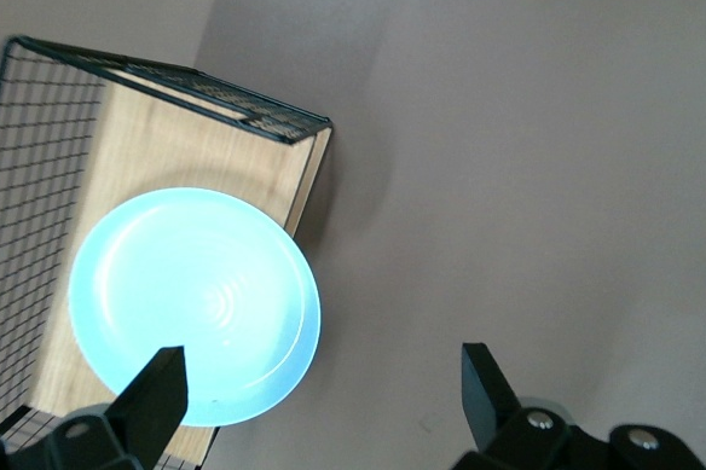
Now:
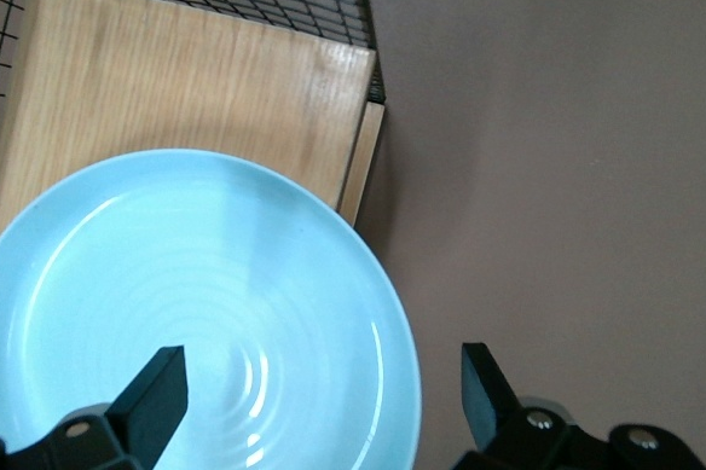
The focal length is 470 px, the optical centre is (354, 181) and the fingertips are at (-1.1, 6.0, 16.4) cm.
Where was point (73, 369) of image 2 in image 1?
[131, 297]
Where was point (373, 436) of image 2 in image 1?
[295, 341]
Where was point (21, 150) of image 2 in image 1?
[101, 170]
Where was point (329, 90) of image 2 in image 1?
[287, 157]
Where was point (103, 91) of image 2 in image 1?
[152, 141]
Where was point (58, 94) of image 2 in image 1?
[125, 140]
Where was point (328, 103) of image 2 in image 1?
[286, 164]
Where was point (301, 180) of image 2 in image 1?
[266, 206]
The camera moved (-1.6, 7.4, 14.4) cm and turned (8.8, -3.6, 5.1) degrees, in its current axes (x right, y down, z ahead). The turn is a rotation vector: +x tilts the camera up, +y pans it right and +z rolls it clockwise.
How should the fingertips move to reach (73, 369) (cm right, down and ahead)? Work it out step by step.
Match in image 1: (131, 297)
Lens distortion: small
With the camera's turn undone = (131, 297) rotated by (-8.8, 3.6, -5.1) degrees = (170, 392)
Parallax in x = 170 − 73 = 97 px
Pixels from centre = 170 − 354 = -184 px
Depth = (focal length × move right − pixels from centre × move ahead) / parallax = (470 × (-1.6) − (-184) × 14.4) / 97 = (-752 − (-2649.6)) / 97 = 1897.6 / 97 = 19.6 cm
Right of the camera ≈ -11.9 cm
Down from the camera ≈ 7.9 cm
Offset = (right, down, depth) − fingertips = (-11.9, 7.9, 19.6) − (-1.1, 6.0, 16.4) = (-10.8, 1.9, 3.2) cm
If I closed now, would that point be between the fingertips? no
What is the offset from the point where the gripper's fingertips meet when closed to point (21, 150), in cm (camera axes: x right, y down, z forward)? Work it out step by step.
Match in image 1: (101, 170)
Lens distortion: small
With the camera's turn undone = (101, 170) rotated by (-8.8, 3.6, -5.1) degrees = (138, 263)
Parallax in x = 138 − 21 = 117 px
Pixels from centre = 138 − 354 = -216 px
Depth = (focal length × move right − pixels from centre × move ahead) / parallax = (470 × (-1.6) − (-216) × 14.4) / 117 = (-752 − (-3110.4)) / 117 = 2358.4 / 117 = 20.2 cm
Right of the camera ≈ -14.5 cm
Down from the camera ≈ -1.4 cm
Offset = (right, down, depth) − fingertips = (-14.5, -1.4, 20.2) − (-1.1, 6.0, 16.4) = (-13.4, -7.4, 3.8) cm
If I closed now, would that point be between the fingertips? no
